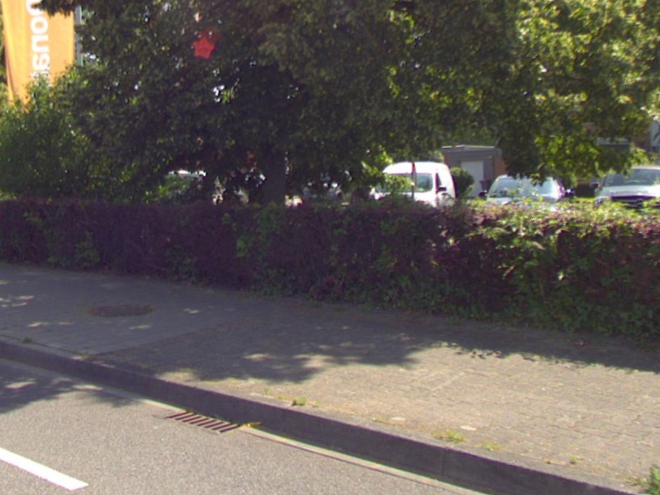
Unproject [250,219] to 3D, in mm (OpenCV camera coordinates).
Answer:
(-866, -296, 9299)

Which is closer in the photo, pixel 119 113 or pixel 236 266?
pixel 236 266

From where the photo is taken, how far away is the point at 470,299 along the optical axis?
808cm

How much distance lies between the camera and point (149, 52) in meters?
10.0

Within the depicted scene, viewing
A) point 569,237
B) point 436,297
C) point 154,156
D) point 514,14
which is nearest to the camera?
point 569,237

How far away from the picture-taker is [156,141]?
35.1ft

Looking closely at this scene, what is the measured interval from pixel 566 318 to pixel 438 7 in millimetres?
4583

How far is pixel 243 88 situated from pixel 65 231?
9.97 ft

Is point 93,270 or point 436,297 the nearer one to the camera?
point 436,297

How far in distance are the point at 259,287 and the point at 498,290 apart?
2.58 metres

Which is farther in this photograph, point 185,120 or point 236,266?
point 185,120

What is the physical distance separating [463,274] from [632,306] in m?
1.33

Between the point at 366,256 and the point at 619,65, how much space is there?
4044 millimetres

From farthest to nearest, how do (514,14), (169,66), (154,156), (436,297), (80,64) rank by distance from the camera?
(80,64), (154,156), (169,66), (514,14), (436,297)

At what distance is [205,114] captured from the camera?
10255mm

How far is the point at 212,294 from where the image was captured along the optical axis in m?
9.13

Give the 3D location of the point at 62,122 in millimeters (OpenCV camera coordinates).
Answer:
(-4520, -2059, 13891)

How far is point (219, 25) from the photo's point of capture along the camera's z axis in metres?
10.1

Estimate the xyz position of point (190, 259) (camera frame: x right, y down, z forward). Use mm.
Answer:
(-1605, 151, 9823)

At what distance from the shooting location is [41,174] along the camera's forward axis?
1357 centimetres

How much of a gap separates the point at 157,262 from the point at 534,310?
4380 millimetres

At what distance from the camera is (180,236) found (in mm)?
9844

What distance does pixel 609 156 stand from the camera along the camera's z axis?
11.8 metres
